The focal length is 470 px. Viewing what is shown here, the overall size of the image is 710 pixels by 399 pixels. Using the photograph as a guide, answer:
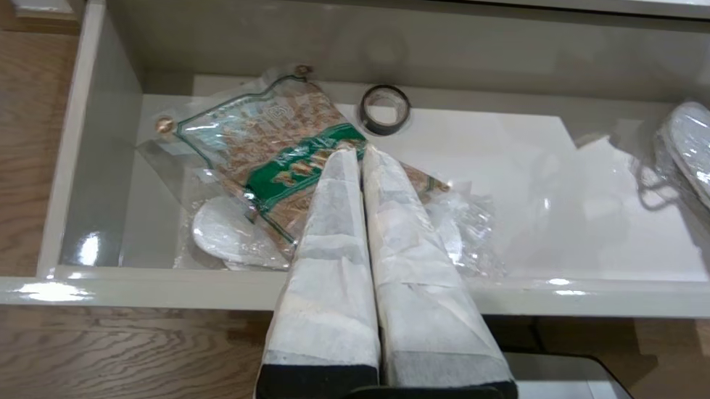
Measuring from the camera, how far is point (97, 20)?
16.71 inches

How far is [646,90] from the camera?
25.87 inches

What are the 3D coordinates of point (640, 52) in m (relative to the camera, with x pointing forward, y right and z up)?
(0.565, 0.329, 0.170)

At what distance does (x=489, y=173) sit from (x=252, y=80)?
1.094 ft

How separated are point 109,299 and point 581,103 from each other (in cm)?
63.8

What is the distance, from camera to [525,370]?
2.342 feet

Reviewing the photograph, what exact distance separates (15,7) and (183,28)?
0.760 m

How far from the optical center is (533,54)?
0.564 meters

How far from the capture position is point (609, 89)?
655 millimetres

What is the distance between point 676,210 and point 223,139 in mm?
596

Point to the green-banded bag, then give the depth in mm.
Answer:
[267,144], 543 mm

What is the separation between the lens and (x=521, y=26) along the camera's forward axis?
50.6 centimetres

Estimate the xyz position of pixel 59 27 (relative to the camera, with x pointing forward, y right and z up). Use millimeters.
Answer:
(1005, -669, 389)

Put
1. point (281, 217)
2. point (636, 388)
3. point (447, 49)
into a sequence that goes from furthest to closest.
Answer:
point (636, 388), point (447, 49), point (281, 217)

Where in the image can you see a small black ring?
(386,109)

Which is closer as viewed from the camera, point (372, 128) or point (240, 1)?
point (240, 1)

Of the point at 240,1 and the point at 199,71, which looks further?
the point at 199,71

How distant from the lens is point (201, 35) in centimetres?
51.2

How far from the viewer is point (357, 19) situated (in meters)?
0.490
